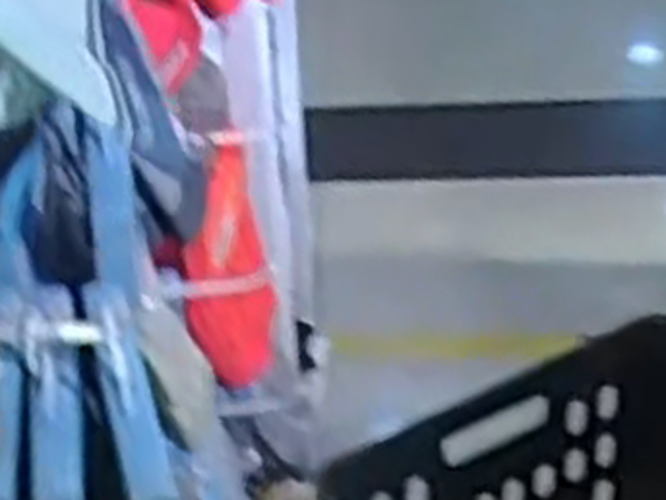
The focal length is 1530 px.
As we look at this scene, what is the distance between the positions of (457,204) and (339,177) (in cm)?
21.2

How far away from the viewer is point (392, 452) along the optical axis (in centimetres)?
138.2

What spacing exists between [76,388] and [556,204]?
6.798 ft

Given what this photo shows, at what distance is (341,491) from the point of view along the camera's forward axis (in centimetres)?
140.4

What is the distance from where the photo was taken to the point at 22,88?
1.510 ft

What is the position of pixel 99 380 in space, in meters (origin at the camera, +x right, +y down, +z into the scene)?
(-0.093, 0.052, 0.606)

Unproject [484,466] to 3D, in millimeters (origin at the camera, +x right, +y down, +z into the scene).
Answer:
(143, 204, 1458)

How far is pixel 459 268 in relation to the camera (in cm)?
235.4

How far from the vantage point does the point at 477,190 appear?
8.521 ft

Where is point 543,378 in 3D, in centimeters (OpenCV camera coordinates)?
(19.5, 12.0, 144.4)

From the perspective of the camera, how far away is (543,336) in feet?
7.80

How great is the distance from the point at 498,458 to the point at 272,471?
0.26 meters

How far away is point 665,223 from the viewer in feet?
8.70

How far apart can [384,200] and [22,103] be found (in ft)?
7.03

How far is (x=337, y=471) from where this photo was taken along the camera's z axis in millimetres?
1384

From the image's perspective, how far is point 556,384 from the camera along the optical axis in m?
1.45

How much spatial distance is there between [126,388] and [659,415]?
975 millimetres
